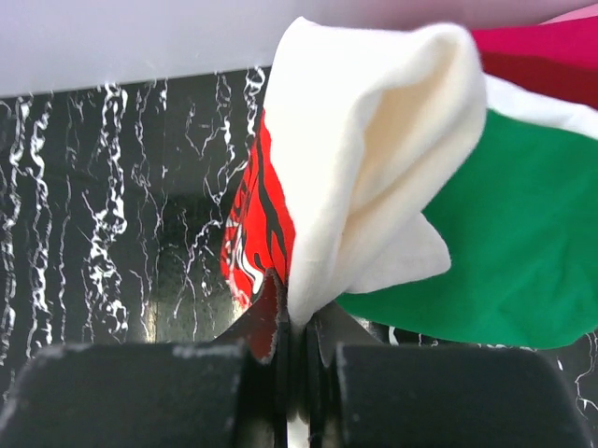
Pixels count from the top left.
Give me the range from the camera to the spot at pixel (578, 104). Round it.
25 centimeters
Give me the range from the camera to the spot at pixel (584, 64). Round it.
29 centimeters
Give me the range from the camera to the spot at pixel (81, 152). Round it.
53 centimeters
Give me the range from the camera to the spot at pixel (52, 272). Round it.
53 centimeters
Give me the range from the camera to the spot at pixel (272, 314). Round it.
10 centimeters
Give me the range from the camera to the spot at pixel (50, 157). Round it.
54 centimeters
does the spot at pixel (519, 323) exceed 20 centimeters in distance from the camera
yes
